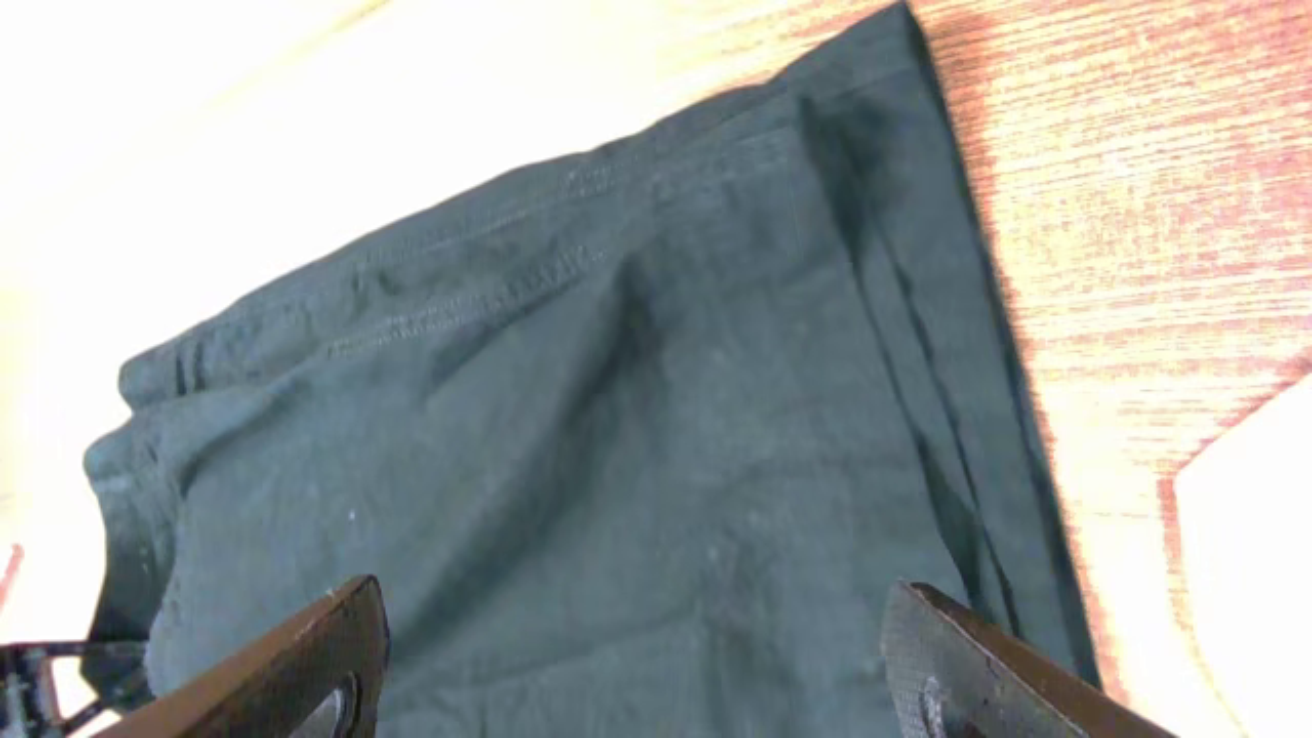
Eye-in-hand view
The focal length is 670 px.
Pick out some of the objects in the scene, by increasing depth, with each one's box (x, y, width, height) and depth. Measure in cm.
- white object: [1175, 377, 137, 359], 16.7 cm
- dark gray folded cloth: [86, 4, 1011, 734], 25.9 cm

